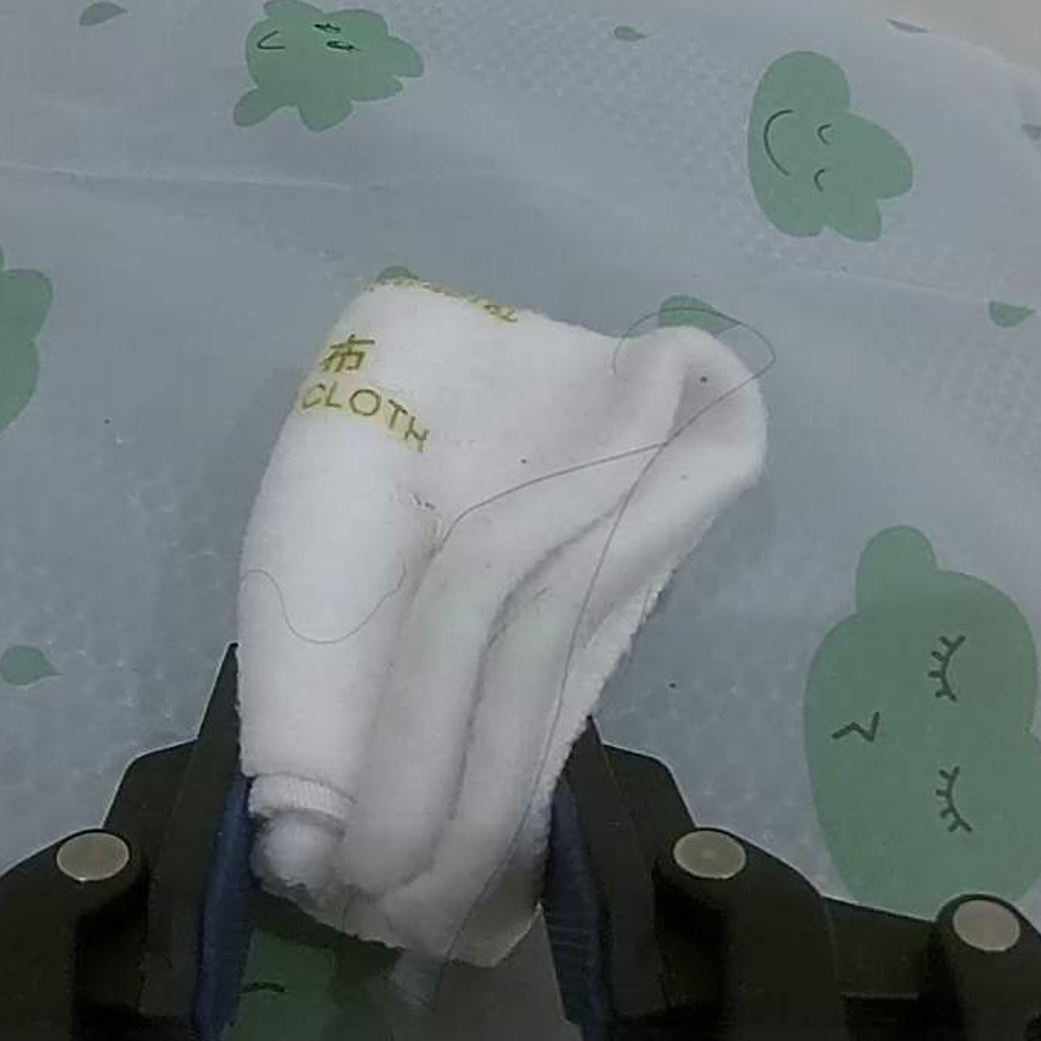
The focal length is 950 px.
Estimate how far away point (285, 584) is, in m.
0.099
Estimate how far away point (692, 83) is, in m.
0.221
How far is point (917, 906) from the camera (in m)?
0.104
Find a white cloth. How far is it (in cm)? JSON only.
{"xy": [485, 486], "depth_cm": 10.5}
